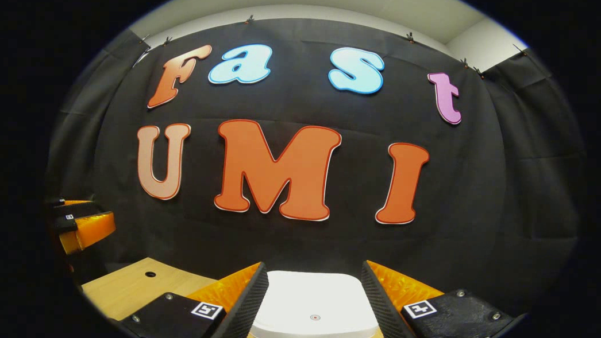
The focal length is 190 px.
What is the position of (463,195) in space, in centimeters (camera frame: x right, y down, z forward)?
(67.6, 10.3, 53.5)

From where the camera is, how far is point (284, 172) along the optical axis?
0.551 m

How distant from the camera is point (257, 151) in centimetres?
54.4

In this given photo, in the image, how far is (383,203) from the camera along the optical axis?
0.561 m

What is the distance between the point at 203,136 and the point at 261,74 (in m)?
0.300

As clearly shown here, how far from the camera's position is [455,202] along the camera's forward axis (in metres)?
0.539

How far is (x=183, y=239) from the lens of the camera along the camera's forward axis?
572mm

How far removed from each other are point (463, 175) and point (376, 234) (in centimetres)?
47.5

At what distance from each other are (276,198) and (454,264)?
36.07 inches

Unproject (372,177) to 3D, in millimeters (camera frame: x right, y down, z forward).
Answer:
(228, 28, 555)

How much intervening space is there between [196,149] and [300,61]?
0.486 meters

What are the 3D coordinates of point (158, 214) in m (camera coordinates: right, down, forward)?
(-0.584, 0.186, 0.559)

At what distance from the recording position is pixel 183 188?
1.829 feet

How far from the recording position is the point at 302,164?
1.800 ft

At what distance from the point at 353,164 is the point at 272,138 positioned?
0.262m

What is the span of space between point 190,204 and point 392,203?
2.325 feet

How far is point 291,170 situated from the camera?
551 millimetres

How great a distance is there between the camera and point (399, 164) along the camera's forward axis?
547mm
